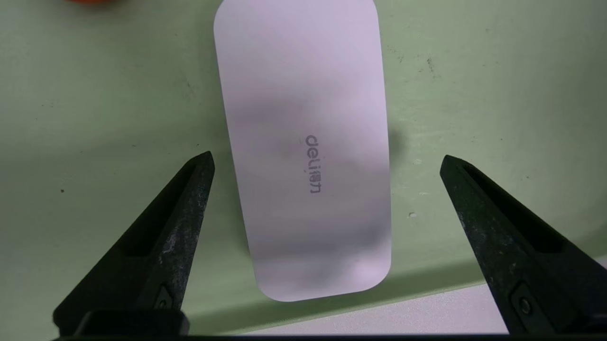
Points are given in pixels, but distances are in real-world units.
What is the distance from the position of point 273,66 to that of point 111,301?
0.282 ft

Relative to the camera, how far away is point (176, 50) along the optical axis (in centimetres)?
13.3

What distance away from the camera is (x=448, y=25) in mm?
139

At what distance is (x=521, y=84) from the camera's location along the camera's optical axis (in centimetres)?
14.8

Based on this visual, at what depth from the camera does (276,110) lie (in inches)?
4.41

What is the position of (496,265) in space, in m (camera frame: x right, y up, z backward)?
(0.055, -0.026, -0.086)

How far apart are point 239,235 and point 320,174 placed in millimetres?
62

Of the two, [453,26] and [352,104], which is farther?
[453,26]

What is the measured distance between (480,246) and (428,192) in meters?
0.065

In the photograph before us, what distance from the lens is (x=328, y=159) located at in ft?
0.383

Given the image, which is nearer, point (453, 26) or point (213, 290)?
point (453, 26)

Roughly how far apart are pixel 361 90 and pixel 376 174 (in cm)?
3.3

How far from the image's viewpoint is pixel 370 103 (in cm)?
11.5

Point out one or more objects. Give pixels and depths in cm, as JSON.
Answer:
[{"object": "white case", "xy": [303, 147], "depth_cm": 11.5}, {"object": "green tray", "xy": [95, 119], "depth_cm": 13.6}]

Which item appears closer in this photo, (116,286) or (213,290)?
(116,286)

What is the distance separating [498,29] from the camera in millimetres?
141

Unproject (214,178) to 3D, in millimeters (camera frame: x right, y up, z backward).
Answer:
(-42, -3, -147)

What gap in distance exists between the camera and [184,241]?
0.090 m
